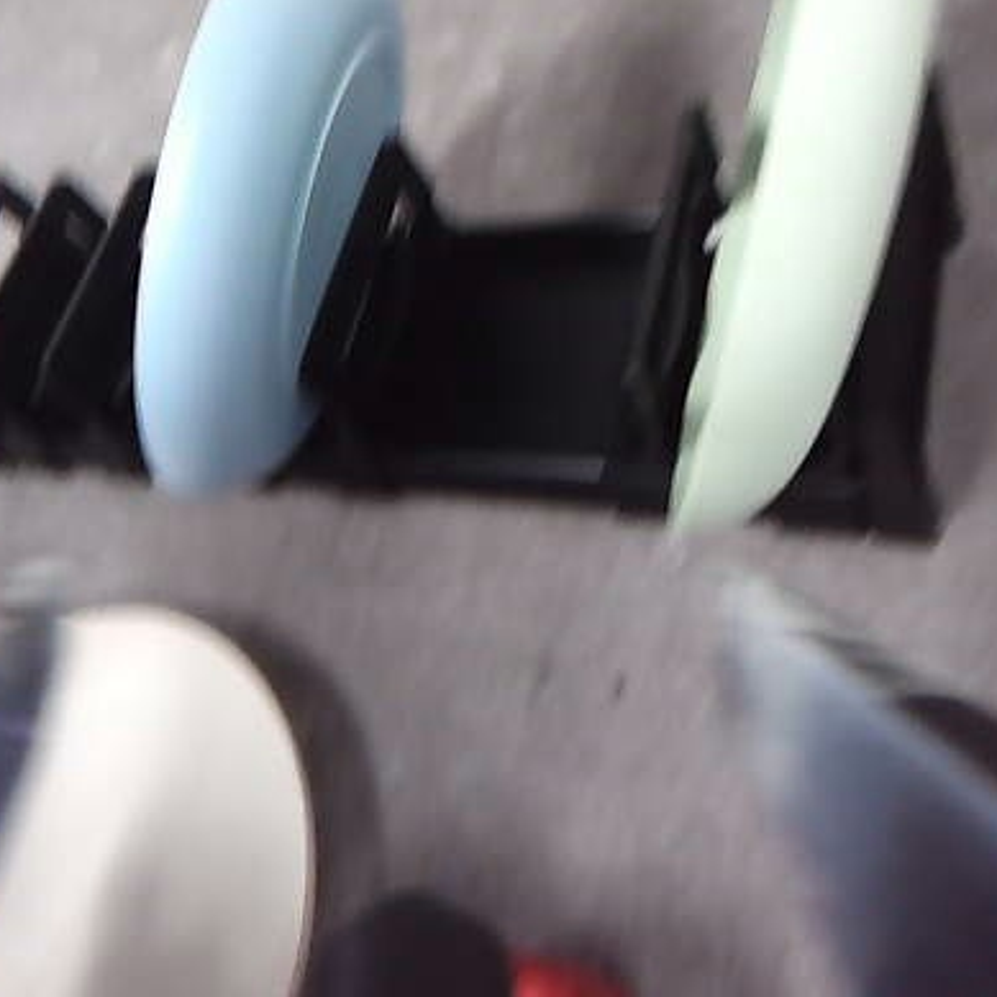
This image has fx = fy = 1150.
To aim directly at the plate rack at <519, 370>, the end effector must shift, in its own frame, down.
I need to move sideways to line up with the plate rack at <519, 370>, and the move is 4.6cm to the right.
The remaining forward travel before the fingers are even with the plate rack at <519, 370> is 27.7cm.
